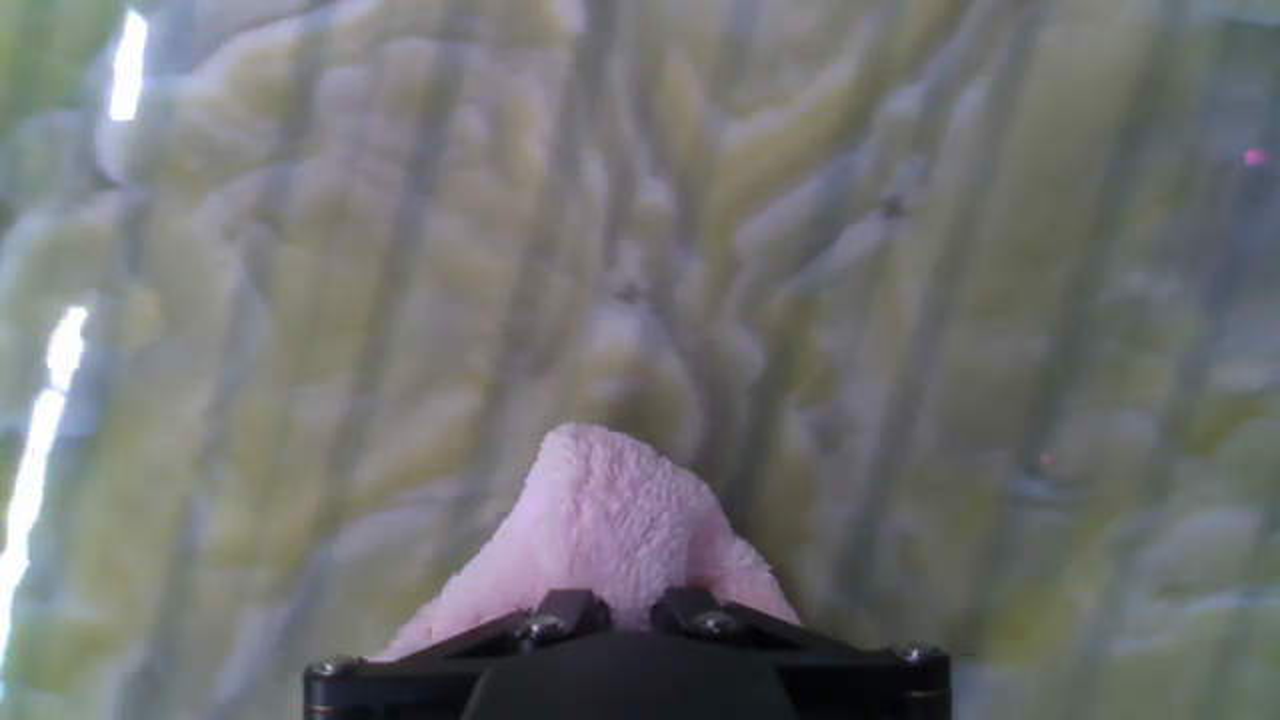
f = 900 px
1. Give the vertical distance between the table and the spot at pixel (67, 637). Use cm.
Measured up from the table, the spot at pixel (67, 637) is at 0.0 cm.
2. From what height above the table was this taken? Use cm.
The camera is 27.0 cm above the table.
